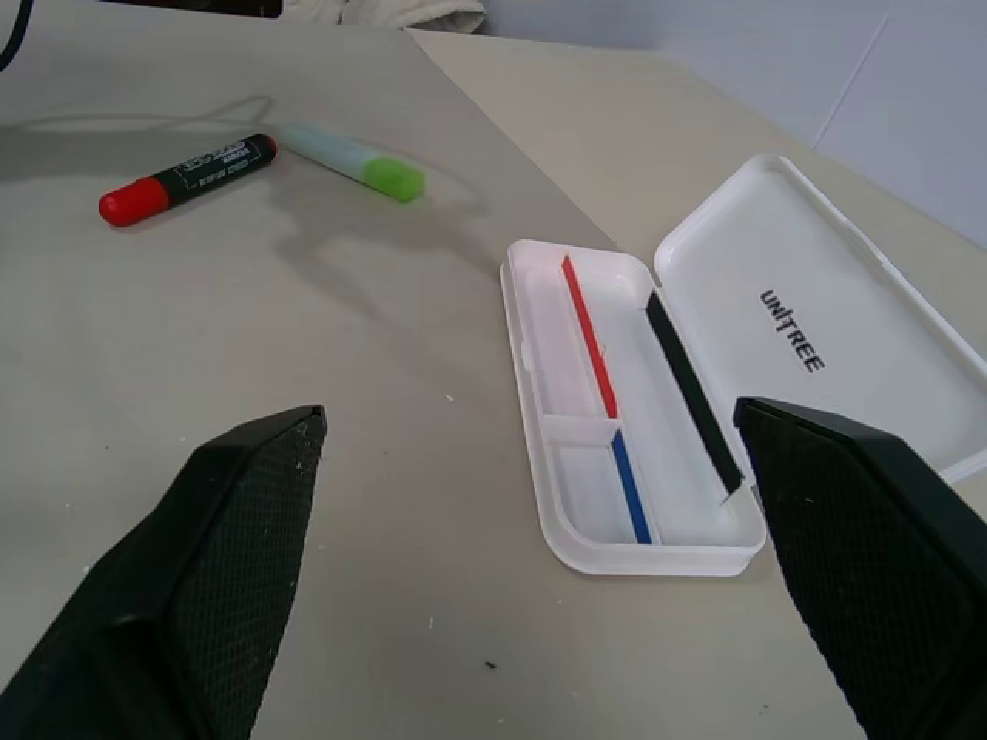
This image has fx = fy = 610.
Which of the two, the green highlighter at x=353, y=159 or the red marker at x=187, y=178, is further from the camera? green highlighter
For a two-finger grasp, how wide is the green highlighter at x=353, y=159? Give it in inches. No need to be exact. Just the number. 1
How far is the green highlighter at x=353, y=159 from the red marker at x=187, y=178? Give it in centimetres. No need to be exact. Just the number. 10
